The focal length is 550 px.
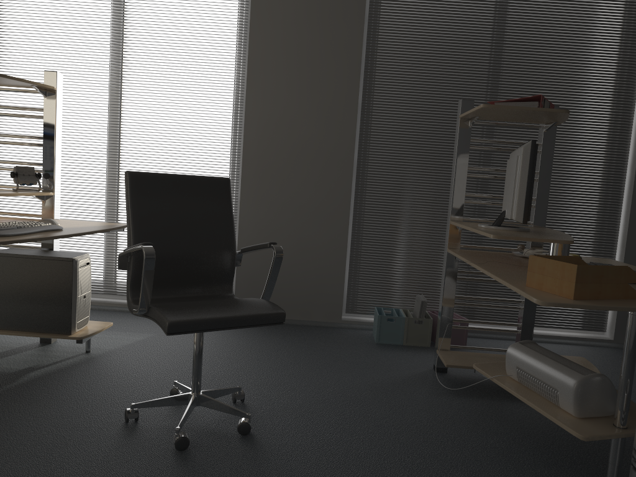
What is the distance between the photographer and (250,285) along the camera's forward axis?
4049 millimetres

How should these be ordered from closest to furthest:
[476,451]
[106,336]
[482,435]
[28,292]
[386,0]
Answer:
[476,451]
[482,435]
[28,292]
[106,336]
[386,0]

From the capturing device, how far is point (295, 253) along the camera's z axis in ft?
13.2

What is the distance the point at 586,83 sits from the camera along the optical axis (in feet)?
12.9

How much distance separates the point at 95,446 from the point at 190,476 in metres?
0.43

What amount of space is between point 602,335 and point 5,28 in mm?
4934

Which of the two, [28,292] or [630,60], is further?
[630,60]

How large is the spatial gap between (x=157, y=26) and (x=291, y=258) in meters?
1.97

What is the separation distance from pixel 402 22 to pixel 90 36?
2.23 m

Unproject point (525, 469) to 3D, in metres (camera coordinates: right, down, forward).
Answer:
(0.81, 0.90, 2.15)

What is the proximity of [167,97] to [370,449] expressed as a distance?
2.98 meters

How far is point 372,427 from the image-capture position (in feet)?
7.98

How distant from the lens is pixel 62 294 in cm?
296

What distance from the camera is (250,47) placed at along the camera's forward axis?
12.7 feet

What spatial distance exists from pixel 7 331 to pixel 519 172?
8.98 feet

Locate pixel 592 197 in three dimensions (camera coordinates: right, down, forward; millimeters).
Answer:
(1996, -301, 4009)

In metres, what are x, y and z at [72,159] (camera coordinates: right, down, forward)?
(-1.80, -0.58, 4.04)

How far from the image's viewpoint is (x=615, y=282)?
1868 mm

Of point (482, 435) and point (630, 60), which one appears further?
point (630, 60)

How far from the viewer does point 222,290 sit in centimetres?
258

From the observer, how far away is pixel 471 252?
3.00 metres

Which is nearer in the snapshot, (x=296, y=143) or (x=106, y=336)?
(x=106, y=336)

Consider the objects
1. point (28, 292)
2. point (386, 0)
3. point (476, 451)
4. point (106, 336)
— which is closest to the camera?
point (476, 451)
